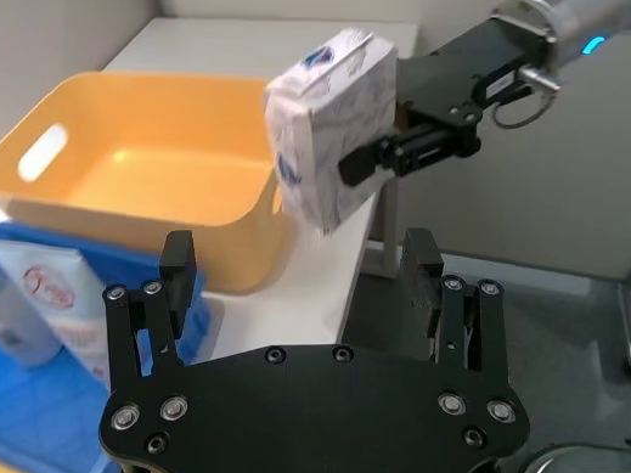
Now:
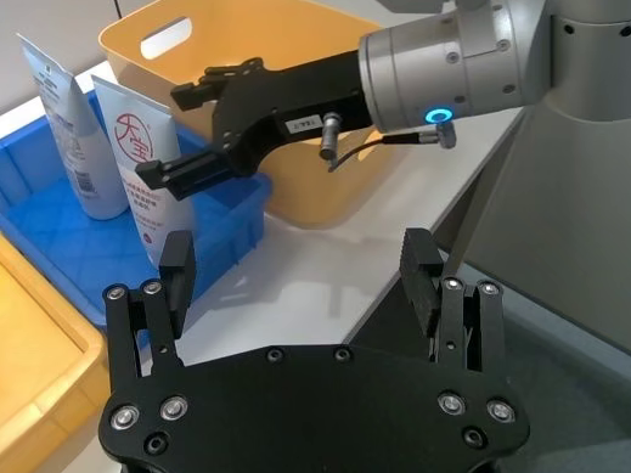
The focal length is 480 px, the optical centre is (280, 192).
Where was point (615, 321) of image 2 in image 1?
[540, 248]
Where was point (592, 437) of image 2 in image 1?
[560, 355]
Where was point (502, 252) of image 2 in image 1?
[428, 224]
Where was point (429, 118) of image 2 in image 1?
moved
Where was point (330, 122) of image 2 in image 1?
moved
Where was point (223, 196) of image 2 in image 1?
hidden
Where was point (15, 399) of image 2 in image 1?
out of view
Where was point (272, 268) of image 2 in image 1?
[232, 346]
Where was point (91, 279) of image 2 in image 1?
[52, 434]
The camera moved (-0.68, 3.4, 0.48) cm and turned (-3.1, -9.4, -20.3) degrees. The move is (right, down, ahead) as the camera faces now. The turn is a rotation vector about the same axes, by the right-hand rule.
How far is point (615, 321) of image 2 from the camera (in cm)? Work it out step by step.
Same point in image 1: (540, 248)
Lens distortion: small
With the camera's turn undone = (540, 248) rotated by (3.1, 9.4, 20.3) degrees = (611, 336)
Shift in y = 336 - 321 = 15 px
Pixels from centre = 336 - 192 = 144 px
Depth = (focal length · move down - pixels from centre · move ahead) / shift = (480 · 3.4 - 144 · 0.48) / 15 = (1632 - 69.12) / 15 = 1562.88 / 15 = 104.2 cm
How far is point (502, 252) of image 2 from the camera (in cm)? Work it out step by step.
Same point in image 1: (428, 224)
Lens distortion: small
With the camera's turn undone = (428, 224) rotated by (3.1, 9.4, 20.3) degrees = (499, 266)
Shift in y = 266 - 252 = 14 px
Pixels from centre = 266 - 192 = 74 px
Depth = (focal length · move down - pixels from centre · move ahead) / shift = (480 · 3.4 - 74 · 0.48) / 14 = (1632 - 35.52) / 14 = 1596.48 / 14 = 114.0 cm
